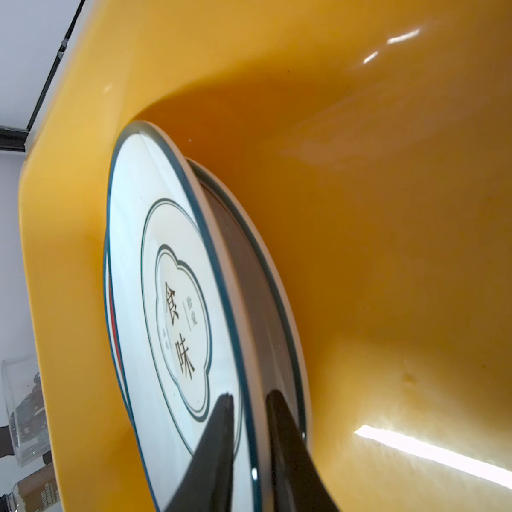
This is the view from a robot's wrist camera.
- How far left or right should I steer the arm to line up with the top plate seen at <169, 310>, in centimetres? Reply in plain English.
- Taken left-right from the claw, the top plate seen at <169, 310> is located 4.1 centimetres to the left.
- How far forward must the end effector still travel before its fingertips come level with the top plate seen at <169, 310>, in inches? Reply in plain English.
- The gripper's remaining advance to be level with the top plate seen at <169, 310> is 2.5 inches.
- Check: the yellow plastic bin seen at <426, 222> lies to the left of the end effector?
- No
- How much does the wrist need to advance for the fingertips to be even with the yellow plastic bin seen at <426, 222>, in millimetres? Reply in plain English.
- The approach depth from the fingertips to the yellow plastic bin seen at <426, 222> is about 20 millimetres.
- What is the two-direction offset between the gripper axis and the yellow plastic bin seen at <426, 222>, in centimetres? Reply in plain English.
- To line the gripper up with the yellow plastic bin seen at <426, 222> in its own frame, it should move 5.7 centimetres to the right and 5.3 centimetres up.
